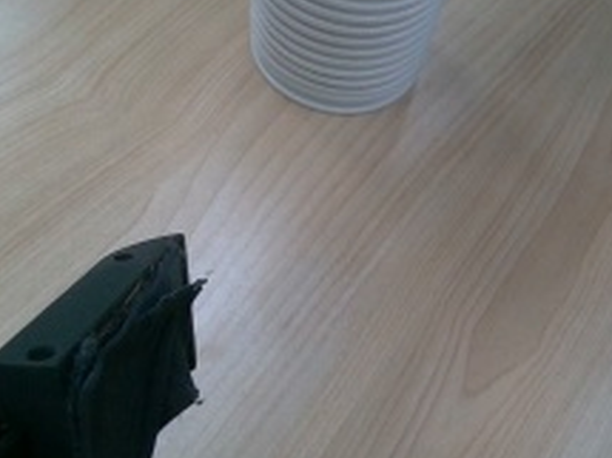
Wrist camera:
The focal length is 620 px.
Behind the spot at pixel column 368, row 411, at a greater camera distance, sits the spot at pixel column 266, row 194, by 3.5 centimeters.
Behind the spot at pixel column 394, row 7, at a greater camera distance, sits the spot at pixel column 177, row 126, by 3.7 centimeters.
The spot at pixel column 374, row 135 has a depth from the camera of 24.7 centimeters.
The camera sees the spot at pixel column 465, row 345 at a depth of 20.8 centimeters.
The image puts the spot at pixel column 266, row 163 at a depth of 23.7 centimeters.
Between the spot at pixel column 368, row 411 and the spot at pixel column 266, row 194, the distance is 8.7 centimeters.
